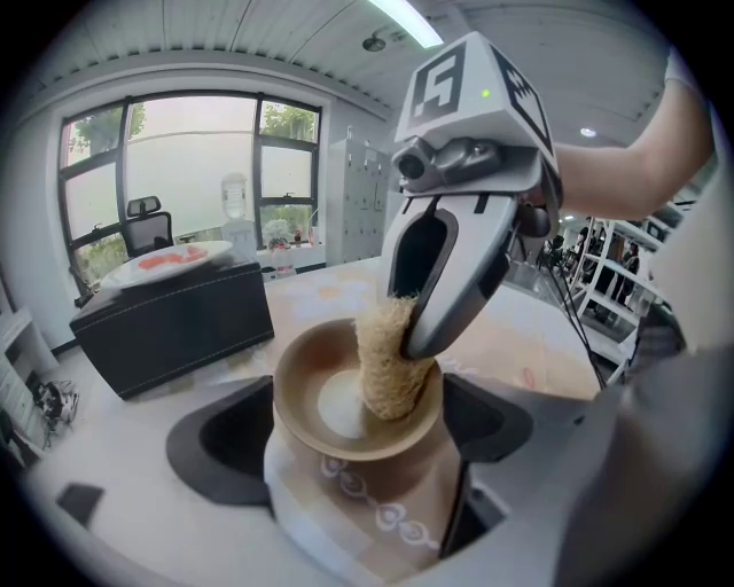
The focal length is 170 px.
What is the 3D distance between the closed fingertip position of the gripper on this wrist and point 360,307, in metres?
0.18

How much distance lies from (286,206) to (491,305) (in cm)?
272.9

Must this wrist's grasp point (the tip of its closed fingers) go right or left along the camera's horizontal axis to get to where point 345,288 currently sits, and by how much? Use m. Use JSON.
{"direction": "left", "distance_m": 0.046}

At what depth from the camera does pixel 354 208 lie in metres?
2.24

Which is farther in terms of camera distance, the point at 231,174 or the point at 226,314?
the point at 231,174

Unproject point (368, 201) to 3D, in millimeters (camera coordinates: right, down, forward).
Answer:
(65, -1360, 2351)

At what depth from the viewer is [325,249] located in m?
2.59

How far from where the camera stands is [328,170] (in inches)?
82.25

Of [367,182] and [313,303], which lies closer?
[313,303]

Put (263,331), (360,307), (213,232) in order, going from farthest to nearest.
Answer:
(213,232) > (360,307) > (263,331)

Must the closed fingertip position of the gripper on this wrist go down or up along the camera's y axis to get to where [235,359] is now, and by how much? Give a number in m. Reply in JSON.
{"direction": "down", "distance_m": 0.026}

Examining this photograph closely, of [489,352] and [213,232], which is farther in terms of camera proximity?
[213,232]

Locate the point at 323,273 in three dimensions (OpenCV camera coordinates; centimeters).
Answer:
(-9.9, -5.0, 41.8)

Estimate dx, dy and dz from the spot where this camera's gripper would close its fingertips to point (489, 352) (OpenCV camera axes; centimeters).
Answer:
(16.9, 3.0, 9.7)

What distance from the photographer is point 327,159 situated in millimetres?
2048

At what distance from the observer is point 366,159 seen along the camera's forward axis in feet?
6.70

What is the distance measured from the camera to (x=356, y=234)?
7.962 feet

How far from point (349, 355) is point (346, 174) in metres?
2.40

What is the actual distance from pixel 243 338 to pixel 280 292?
0.473ft

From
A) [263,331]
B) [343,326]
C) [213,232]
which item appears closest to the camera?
[343,326]

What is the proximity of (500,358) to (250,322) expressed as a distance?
1.090ft

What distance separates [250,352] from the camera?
0.614 ft

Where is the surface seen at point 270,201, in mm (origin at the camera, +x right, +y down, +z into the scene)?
(-1311, -1292, 2064)

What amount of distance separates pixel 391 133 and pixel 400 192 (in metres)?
1.29

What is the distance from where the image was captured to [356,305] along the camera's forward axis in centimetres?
29.7

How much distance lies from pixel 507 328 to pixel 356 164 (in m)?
2.50

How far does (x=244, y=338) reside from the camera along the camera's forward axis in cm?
18.6
